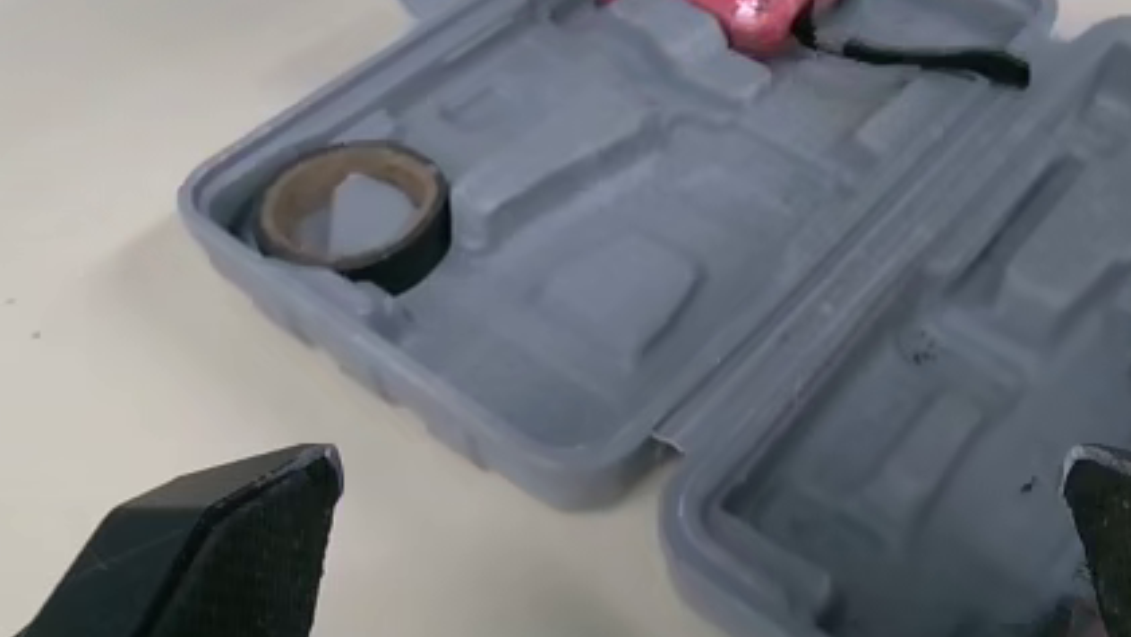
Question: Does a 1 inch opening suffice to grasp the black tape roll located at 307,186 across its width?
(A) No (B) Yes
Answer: (A)

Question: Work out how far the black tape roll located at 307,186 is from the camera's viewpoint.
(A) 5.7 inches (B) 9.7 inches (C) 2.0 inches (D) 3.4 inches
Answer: (B)

